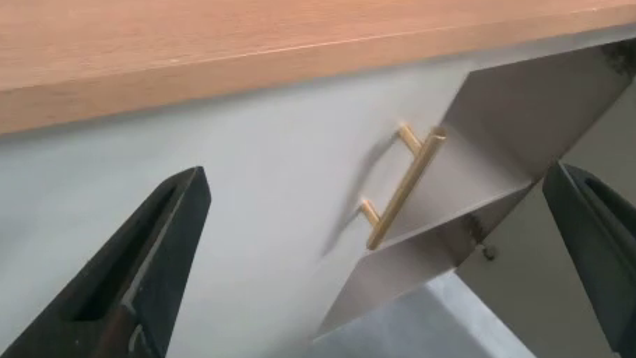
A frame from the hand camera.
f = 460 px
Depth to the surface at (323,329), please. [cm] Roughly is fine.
approximately 76 centimetres

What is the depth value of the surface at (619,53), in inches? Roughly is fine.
approximately 22 inches

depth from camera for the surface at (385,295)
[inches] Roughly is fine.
approximately 33 inches

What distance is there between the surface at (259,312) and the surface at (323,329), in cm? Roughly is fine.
approximately 33 centimetres

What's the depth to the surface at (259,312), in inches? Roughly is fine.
approximately 18 inches

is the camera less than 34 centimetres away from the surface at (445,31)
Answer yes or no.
yes

